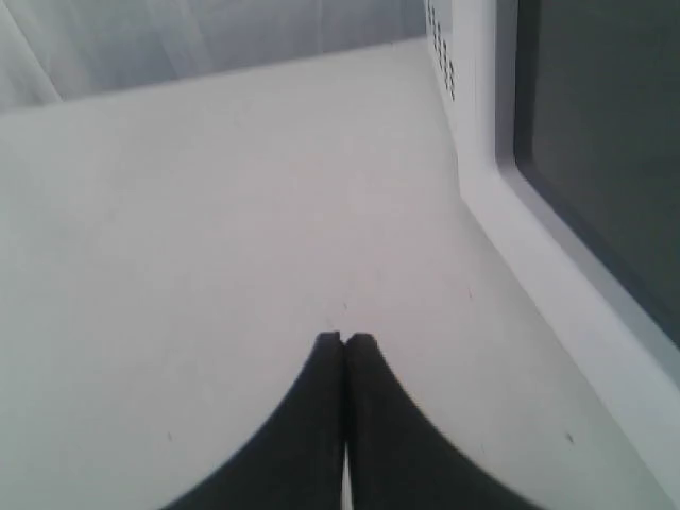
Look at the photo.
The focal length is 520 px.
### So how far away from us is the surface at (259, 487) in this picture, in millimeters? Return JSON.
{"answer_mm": 63}

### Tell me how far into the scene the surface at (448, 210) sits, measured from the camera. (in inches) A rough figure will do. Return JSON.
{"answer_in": 16}

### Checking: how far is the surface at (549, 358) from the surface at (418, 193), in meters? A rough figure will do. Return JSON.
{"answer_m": 0.18}

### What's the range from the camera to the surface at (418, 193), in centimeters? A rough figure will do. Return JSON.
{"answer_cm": 42}

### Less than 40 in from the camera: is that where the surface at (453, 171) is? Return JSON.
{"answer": true}

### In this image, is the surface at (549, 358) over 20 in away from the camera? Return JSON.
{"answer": false}

